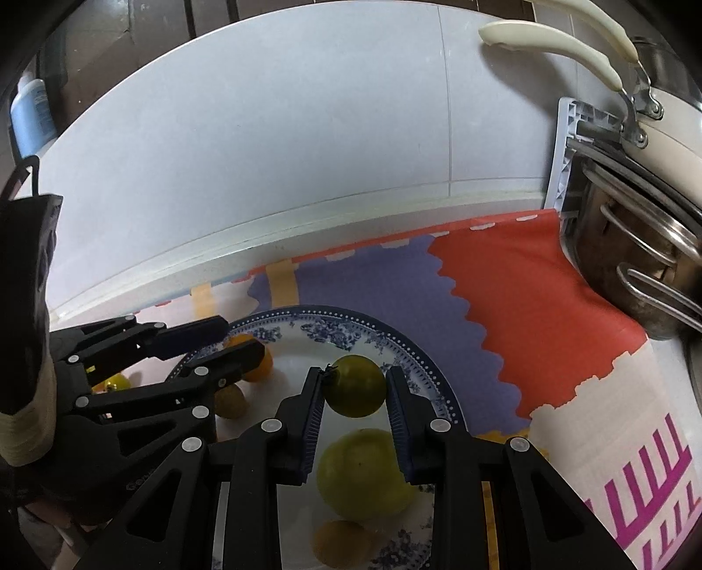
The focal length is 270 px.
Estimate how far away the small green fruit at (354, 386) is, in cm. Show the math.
Physical span ~ 2.7 cm
Edge pixels: (345, 416), (365, 356)
Span in pixels = sqrt((365 - 345)**2 + (416 - 356)**2) = 63 px
Depth = focal length * physical span / span in pixels = 270 * 2.7 / 63 = 11.6 cm
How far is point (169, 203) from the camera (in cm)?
19.5
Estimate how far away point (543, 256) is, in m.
0.23
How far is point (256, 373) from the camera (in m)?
0.17
